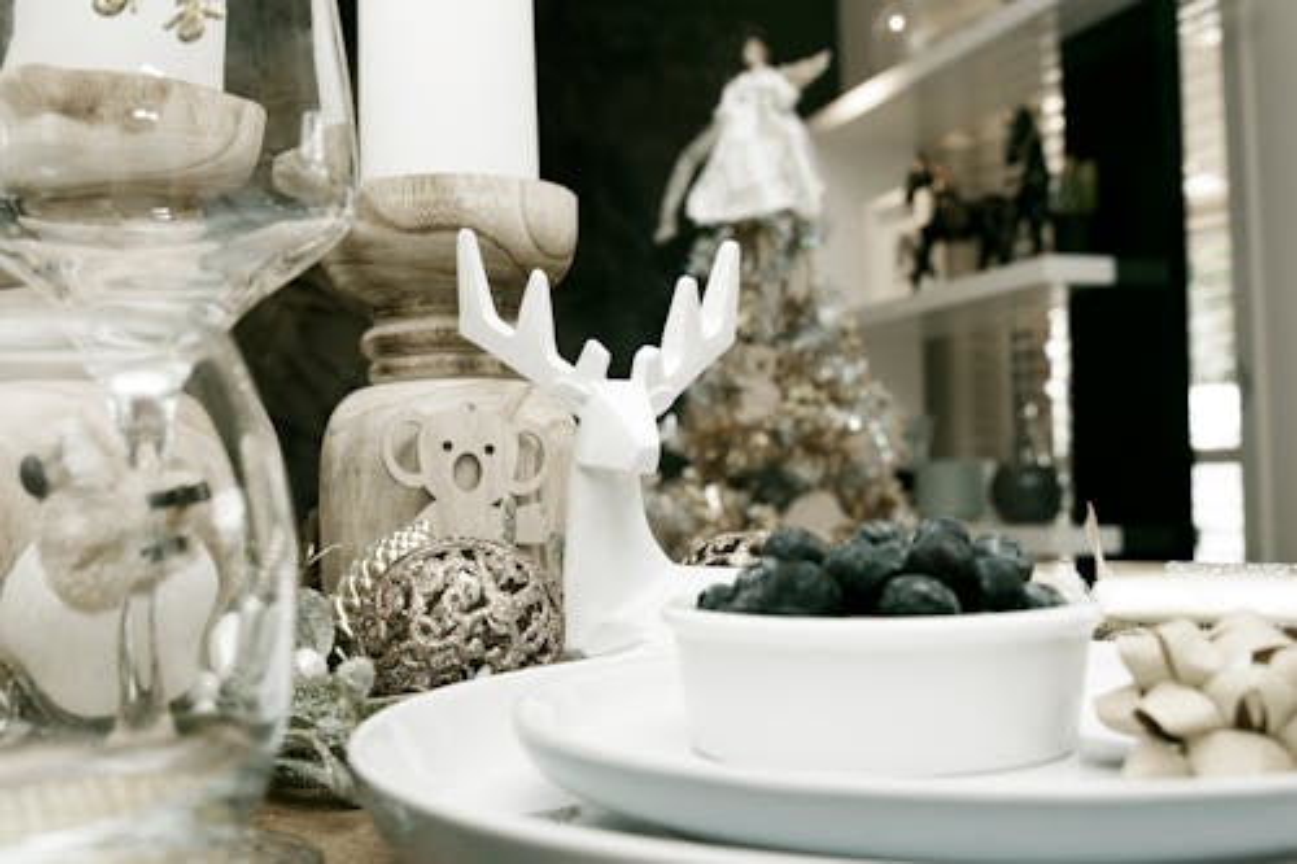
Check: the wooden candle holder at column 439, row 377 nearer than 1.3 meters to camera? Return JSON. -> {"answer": true}
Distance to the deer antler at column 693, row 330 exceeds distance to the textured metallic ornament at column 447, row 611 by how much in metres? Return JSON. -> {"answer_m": 0.111}
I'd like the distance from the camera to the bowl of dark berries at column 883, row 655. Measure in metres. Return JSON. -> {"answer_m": 0.540}
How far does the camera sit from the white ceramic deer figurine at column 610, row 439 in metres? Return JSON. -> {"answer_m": 0.745}
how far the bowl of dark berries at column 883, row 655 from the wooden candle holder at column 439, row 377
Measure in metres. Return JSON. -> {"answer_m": 0.328}
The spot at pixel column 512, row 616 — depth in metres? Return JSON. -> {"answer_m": 0.694}
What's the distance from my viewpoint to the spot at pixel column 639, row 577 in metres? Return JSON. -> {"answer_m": 0.742}
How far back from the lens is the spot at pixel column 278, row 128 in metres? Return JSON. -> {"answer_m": 0.647}
